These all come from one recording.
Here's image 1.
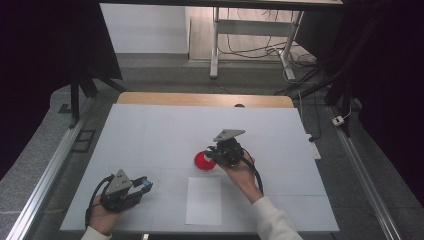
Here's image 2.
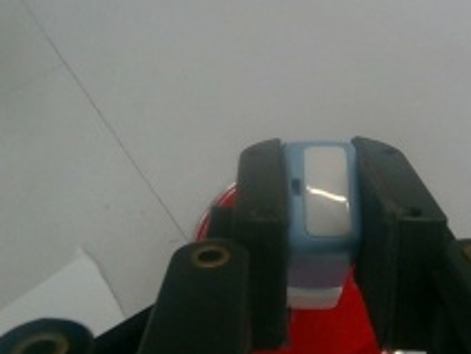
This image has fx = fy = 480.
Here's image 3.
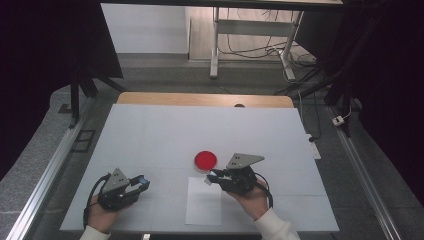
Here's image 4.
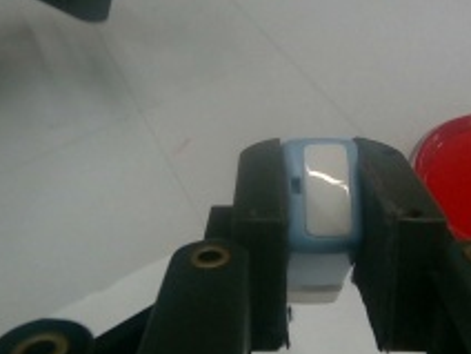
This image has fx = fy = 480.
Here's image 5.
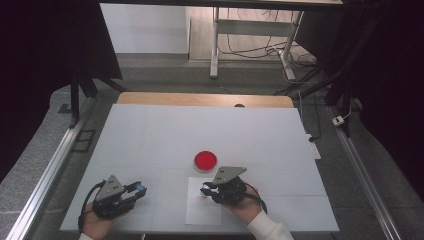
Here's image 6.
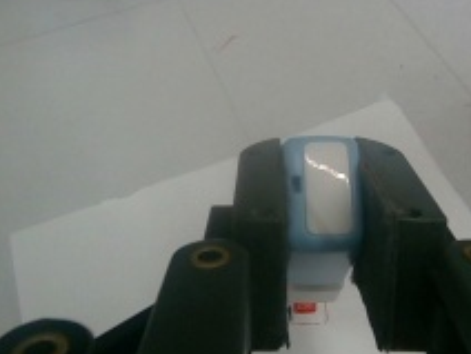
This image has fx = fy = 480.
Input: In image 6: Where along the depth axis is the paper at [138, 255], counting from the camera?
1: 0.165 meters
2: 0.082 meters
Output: 1
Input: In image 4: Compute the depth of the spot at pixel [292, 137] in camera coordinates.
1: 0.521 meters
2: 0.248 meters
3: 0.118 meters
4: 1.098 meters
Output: 2
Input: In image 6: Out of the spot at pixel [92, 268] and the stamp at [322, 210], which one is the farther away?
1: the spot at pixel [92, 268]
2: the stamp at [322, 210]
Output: 1
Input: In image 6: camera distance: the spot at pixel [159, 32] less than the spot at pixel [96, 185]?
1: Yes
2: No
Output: 2
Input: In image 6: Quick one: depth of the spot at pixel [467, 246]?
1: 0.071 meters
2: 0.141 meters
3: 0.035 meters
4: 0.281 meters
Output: 1
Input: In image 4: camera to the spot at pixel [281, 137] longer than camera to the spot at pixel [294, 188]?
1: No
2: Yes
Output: 2
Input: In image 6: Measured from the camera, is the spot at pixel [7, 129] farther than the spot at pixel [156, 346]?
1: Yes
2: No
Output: 1
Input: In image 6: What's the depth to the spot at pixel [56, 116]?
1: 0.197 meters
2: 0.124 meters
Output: 1
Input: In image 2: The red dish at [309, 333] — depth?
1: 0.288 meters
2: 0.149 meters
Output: 2
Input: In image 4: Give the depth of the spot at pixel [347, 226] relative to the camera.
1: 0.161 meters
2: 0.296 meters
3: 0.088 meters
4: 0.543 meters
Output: 3
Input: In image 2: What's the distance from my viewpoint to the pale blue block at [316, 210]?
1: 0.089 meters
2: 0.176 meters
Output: 1
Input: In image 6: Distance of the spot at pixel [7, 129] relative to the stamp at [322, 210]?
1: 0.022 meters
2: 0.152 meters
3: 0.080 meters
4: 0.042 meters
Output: 2
